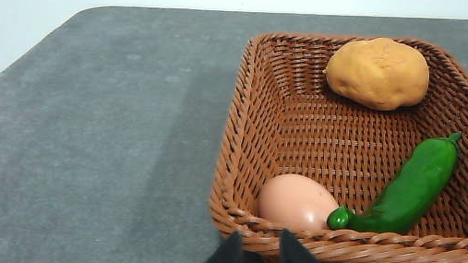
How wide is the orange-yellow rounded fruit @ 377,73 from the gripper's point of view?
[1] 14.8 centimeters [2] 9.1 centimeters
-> 2
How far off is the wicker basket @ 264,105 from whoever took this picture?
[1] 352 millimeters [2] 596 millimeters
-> 1
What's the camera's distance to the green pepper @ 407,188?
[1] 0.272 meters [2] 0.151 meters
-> 1
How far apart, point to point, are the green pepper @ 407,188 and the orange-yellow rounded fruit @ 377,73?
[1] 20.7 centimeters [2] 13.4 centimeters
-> 2
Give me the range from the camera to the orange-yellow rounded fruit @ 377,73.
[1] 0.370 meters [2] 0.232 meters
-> 1
